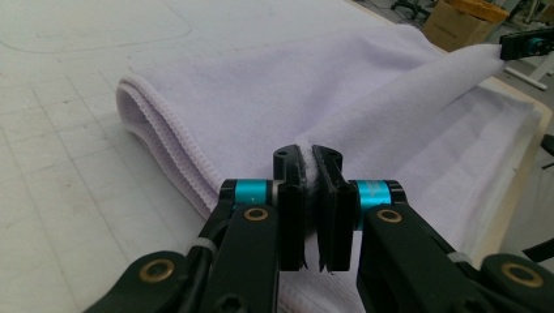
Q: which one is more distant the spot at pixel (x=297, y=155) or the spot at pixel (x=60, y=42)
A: the spot at pixel (x=60, y=42)
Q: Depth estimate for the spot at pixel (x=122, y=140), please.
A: approximately 15.9 centimetres
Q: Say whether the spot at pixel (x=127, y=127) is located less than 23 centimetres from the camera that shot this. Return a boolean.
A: true
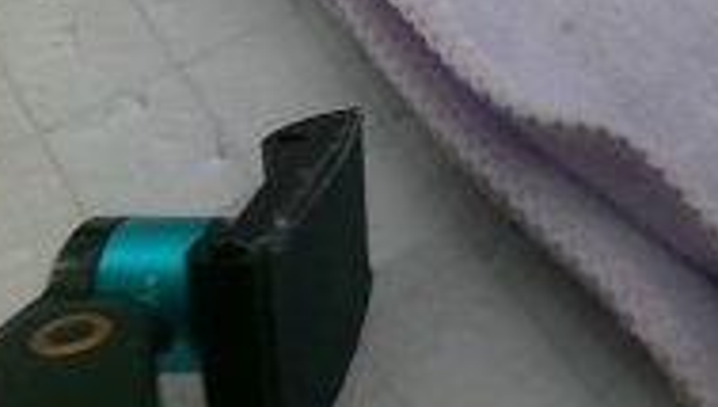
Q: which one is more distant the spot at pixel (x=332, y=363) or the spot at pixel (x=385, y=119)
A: the spot at pixel (x=385, y=119)
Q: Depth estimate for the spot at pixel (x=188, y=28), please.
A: approximately 12.8 centimetres
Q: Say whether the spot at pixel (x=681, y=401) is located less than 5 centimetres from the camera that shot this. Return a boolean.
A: false
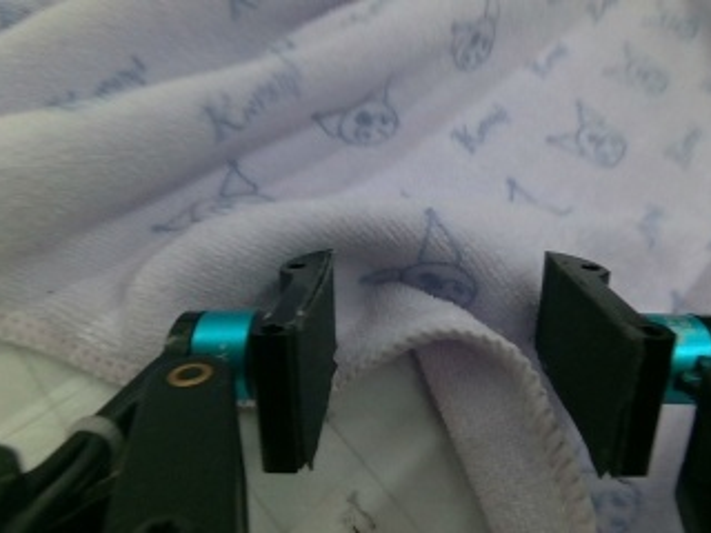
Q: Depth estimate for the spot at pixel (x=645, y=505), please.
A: approximately 8.4 centimetres
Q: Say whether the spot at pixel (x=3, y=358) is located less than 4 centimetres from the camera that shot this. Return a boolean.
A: false
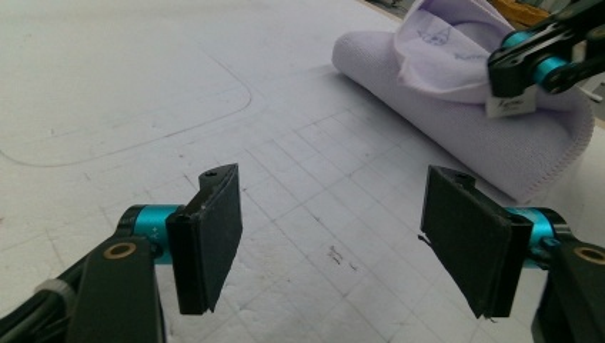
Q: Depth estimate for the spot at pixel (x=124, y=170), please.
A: approximately 15.2 centimetres
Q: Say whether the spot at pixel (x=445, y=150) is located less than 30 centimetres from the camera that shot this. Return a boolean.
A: true
